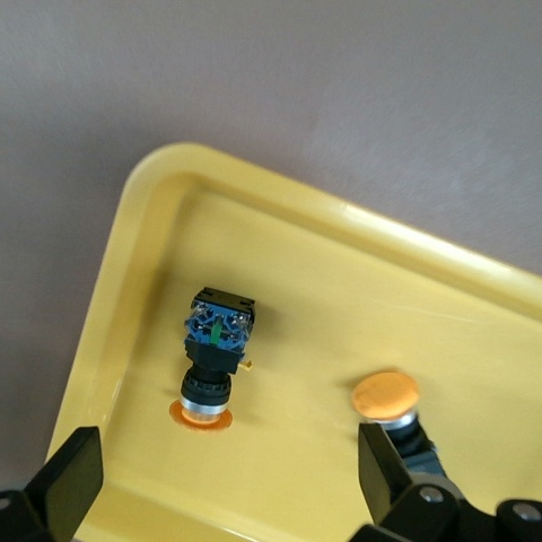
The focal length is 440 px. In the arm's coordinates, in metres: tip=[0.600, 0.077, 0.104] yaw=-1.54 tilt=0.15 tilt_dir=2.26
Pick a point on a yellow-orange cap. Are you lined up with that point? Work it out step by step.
Yellow-orange cap: at (385, 395)
Going straight down, the gripper lands at: (260, 332)
Offset right in the picture ≈ 0.072 m
Offset up in the picture ≈ -0.026 m
Picture right, in the arm's axes = (cos(yaw), sin(yaw)) = (cos(-1.54), sin(-1.54)) = (0.031, -1.000)
Picture up, in the arm's axes = (-sin(yaw), cos(yaw)) = (1.000, 0.031)
Move = offset right × picture right + offset up × picture up = 0.072 × (0.031, -1.000) + (-0.026) × (1.000, 0.031) = (-0.024, -0.073) m
Goal = tip + move = (0.600, 0.077) + (-0.024, -0.073) = (0.576, 0.004) m
Length of the move = √((-0.024)² + (-0.073)²) = 0.077 m
Lined up (within 0.02 m)? 0.077 ≥ 0.02, so no
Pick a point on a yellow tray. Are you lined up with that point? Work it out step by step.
Yellow tray: at (360, 294)
Going straight down, the gripper lands at: (260, 332)
Offset right in the picture ≈ 0.060 m
Offset up in the picture ≈ 0.025 m
Picture right, in the arm's axes = (cos(yaw), sin(yaw)) = (cos(-1.54), sin(-1.54)) = (0.031, -1.000)
Picture up, in the arm's axes = (-sin(yaw), cos(yaw)) = (1.000, 0.031)
Move = offset right × picture right + offset up × picture up = 0.060 × (0.031, -1.000) + 0.025 × (1.000, 0.031) = (0.027, -0.059) m
Goal = tip + move = (0.600, 0.077) + (0.027, -0.059) = (0.627, 0.018) m
Length of the move = √(0.027² + (-0.059)²) = 0.065 m
Lined up (within 0.02 m)? 0.065 ≥ 0.02, so no
